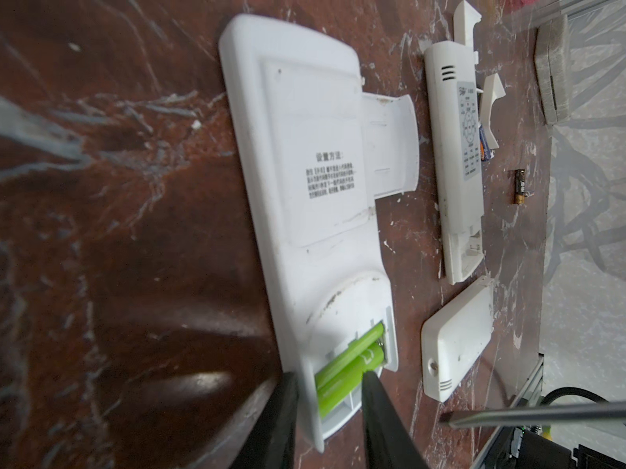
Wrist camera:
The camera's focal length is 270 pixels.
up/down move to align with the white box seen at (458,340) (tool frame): down by 61 mm
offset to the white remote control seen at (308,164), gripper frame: left by 6 mm / up by 68 mm / forward by 29 mm
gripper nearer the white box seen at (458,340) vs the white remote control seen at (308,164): the white remote control
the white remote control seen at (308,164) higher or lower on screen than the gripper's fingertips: higher
